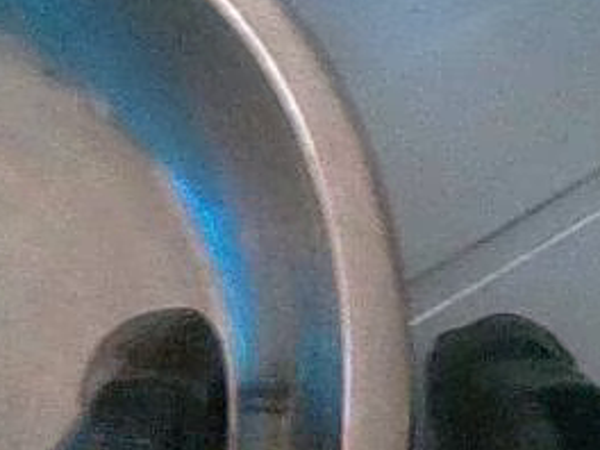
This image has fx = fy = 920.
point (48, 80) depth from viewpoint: 138 millimetres
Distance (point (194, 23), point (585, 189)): 54 millimetres
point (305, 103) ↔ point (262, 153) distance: 8 millimetres
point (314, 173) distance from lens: 101 millimetres
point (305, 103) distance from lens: 107 millimetres
